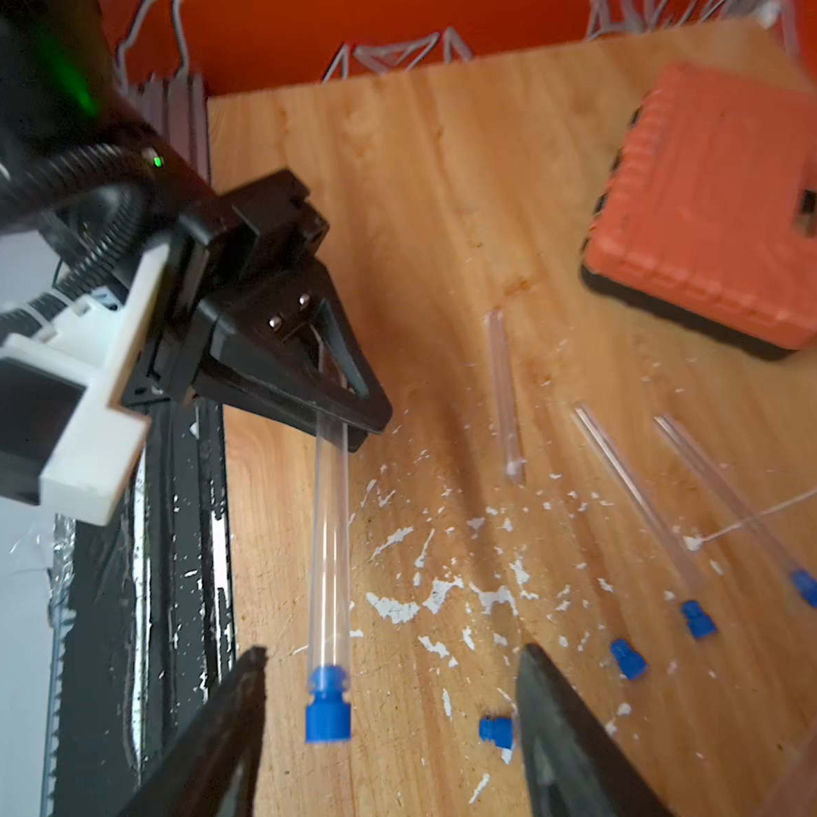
**Question:** Tell the distance of the fingers tips to the bare tube near (506,393).
[A] 22 inches [B] 13 inches
**Answer:** B

